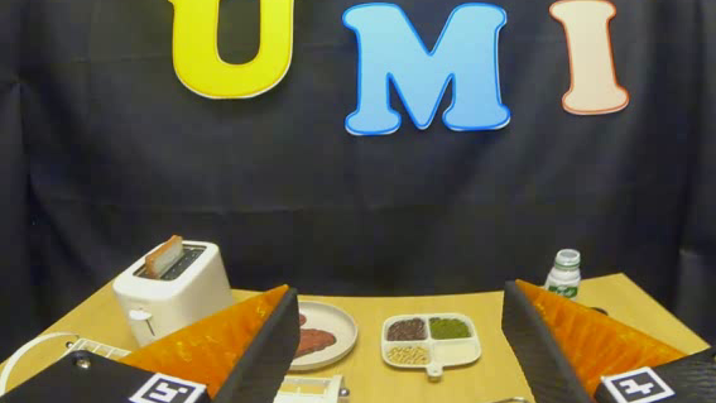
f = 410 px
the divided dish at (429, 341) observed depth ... 61.7 cm
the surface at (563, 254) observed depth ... 53.0 cm
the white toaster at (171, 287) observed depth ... 54.2 cm
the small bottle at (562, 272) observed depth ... 52.2 cm
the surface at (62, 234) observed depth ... 88.9 cm
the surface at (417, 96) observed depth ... 78.6 cm
